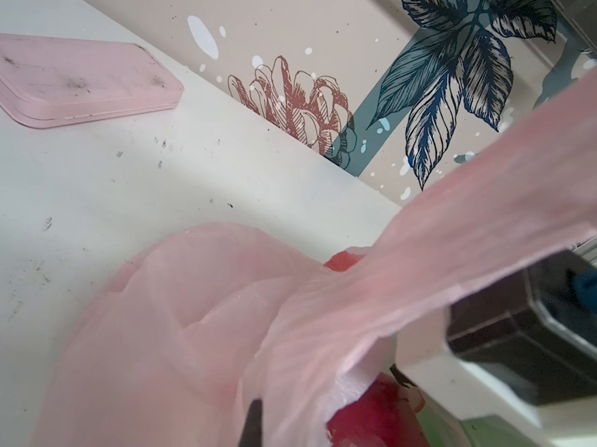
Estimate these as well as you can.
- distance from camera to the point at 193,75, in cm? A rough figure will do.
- About 52 centimetres
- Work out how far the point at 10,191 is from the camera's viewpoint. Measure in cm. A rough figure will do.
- About 22 centimetres
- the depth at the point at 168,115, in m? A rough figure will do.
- About 0.41 metres
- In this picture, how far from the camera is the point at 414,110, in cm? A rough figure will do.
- About 63 centimetres
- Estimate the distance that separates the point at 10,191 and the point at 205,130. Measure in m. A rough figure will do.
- About 0.25 metres
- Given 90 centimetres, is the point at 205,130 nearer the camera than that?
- Yes
